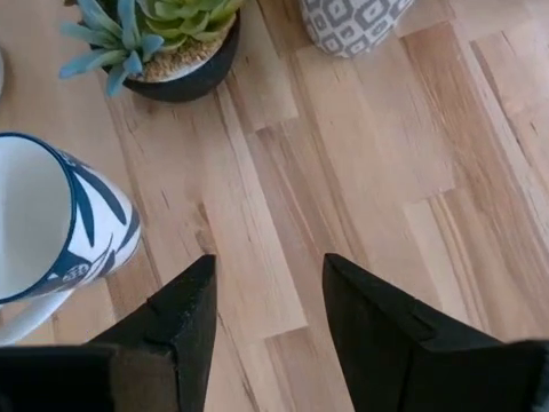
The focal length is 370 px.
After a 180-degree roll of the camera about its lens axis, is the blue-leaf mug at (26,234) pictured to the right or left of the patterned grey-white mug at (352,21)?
Right.

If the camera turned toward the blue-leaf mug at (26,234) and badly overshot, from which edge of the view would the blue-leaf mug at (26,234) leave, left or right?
Right.

